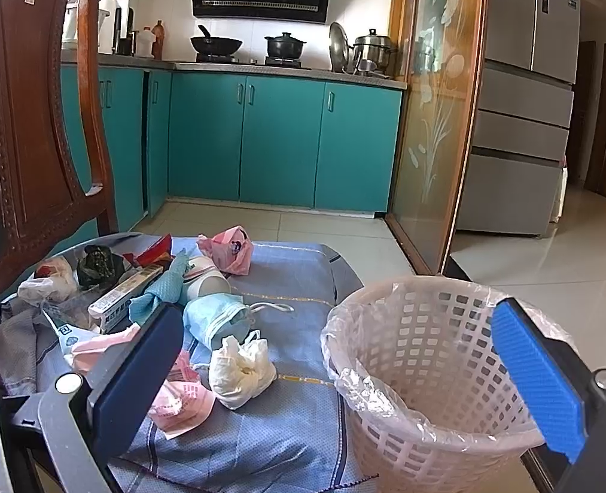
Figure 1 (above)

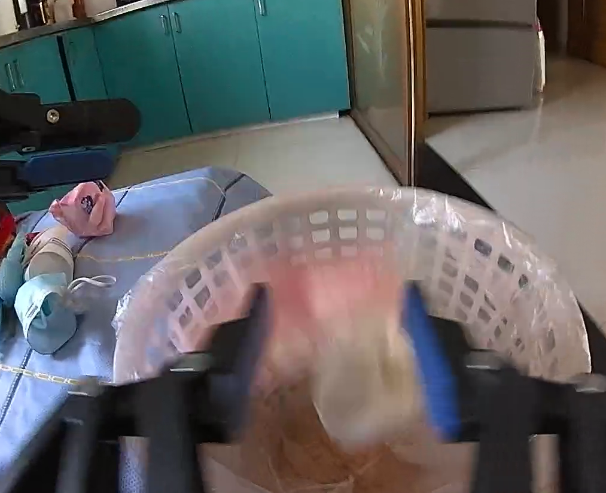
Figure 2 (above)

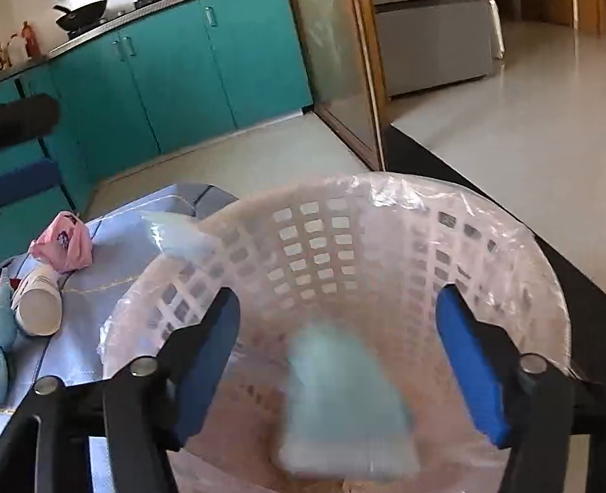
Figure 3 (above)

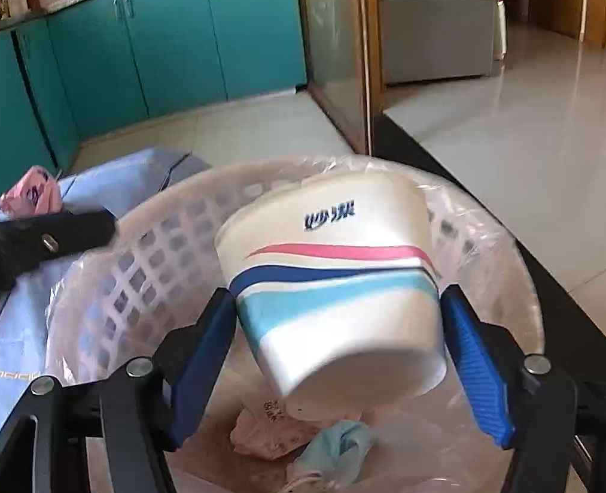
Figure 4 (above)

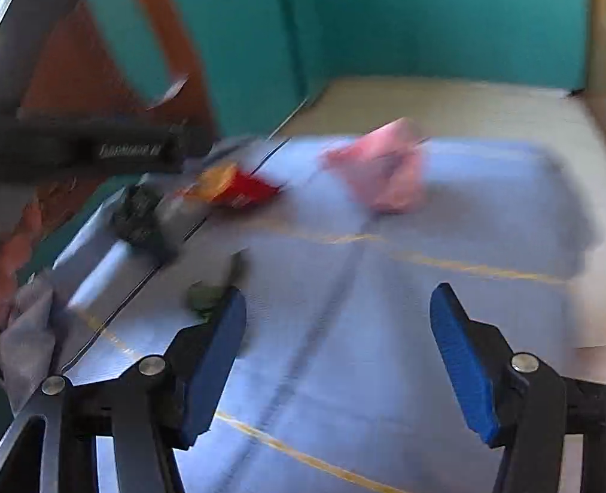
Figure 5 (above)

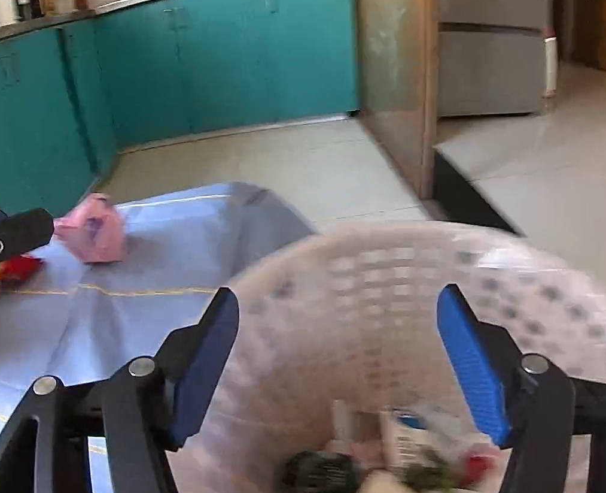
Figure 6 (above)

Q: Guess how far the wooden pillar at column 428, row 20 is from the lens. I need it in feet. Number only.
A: 2.6
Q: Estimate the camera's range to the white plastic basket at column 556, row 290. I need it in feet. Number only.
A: 0.7
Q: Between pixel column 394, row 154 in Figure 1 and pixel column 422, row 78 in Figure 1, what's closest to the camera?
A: pixel column 422, row 78 in Figure 1
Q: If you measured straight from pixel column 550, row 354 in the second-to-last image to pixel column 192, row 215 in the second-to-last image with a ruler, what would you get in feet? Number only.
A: 1.1
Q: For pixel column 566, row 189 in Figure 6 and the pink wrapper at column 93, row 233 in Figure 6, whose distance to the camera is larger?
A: pixel column 566, row 189 in Figure 6
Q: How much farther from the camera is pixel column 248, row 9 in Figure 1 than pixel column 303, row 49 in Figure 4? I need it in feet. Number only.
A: 1.1
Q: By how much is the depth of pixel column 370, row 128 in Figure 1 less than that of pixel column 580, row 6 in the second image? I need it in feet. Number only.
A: 2.8
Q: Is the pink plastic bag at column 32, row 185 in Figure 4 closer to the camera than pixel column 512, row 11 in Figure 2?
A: Yes
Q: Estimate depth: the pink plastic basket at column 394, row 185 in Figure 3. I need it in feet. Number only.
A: 0.9
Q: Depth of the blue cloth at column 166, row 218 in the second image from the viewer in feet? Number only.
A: 1.3
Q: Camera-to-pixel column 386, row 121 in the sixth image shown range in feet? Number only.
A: 4.5
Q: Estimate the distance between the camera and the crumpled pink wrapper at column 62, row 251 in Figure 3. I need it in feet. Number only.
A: 1.2
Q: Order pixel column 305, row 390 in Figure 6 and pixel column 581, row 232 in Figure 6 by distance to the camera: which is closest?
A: pixel column 305, row 390 in Figure 6
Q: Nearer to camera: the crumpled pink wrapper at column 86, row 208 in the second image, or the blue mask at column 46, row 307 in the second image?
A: blue mask
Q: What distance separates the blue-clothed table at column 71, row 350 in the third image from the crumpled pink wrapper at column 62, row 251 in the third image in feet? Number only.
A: 0.5
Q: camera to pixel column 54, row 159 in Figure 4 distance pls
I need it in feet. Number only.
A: 4.5
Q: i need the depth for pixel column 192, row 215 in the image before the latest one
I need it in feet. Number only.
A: 1.2
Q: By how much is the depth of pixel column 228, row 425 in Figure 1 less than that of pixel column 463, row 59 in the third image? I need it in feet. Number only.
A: 4.6
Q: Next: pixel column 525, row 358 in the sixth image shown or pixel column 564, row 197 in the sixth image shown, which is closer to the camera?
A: pixel column 525, row 358 in the sixth image shown
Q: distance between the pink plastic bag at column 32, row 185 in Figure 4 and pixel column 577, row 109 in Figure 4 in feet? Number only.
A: 6.8
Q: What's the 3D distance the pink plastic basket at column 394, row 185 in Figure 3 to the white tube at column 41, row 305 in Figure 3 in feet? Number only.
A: 1.2
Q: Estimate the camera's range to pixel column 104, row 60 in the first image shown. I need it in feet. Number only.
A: 3.4
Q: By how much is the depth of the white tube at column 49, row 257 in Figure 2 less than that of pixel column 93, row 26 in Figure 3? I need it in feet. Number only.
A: 3.8
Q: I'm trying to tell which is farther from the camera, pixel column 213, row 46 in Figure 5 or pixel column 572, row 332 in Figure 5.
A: pixel column 213, row 46 in Figure 5
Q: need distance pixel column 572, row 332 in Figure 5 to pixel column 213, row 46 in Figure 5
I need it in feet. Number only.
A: 3.6
